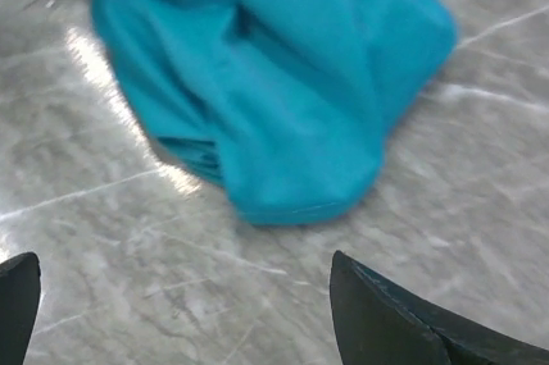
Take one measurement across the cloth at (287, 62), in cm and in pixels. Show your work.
Real size ≈ 20.6 cm
Opposite edges: (110, 62), (443, 62)
Size in the image = 443 - 110 = 333 px
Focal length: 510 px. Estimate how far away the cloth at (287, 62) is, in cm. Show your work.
Distance = focal length * real size / size in the image = 510 * 20.6 / 333 = 31.5 cm
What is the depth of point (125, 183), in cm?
32.8
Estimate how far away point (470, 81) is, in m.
0.341
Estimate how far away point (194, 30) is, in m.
0.287
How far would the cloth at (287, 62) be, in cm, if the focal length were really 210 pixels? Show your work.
Distance = focal length * real size / size in the image = 210 * 20.6 / 333 = 13.0 cm
